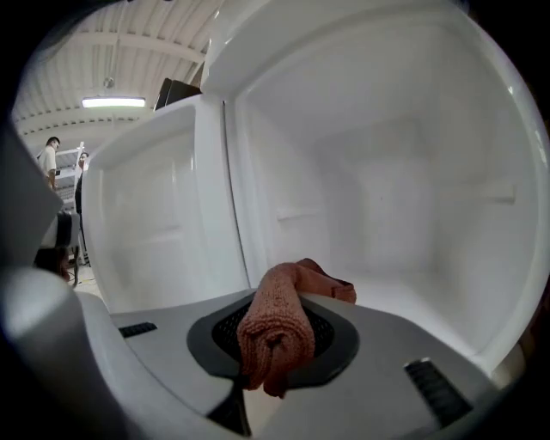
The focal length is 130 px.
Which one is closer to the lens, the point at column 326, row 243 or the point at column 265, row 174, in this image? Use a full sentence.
Checking the point at column 326, row 243 against the point at column 265, row 174, the one with less depth is the point at column 265, row 174.
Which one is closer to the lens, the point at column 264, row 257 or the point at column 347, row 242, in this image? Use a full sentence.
Checking the point at column 264, row 257 against the point at column 347, row 242, the one with less depth is the point at column 264, row 257.
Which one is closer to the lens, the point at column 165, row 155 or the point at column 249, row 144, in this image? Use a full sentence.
Checking the point at column 165, row 155 against the point at column 249, row 144, the one with less depth is the point at column 249, row 144.
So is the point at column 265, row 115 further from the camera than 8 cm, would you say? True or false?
True.
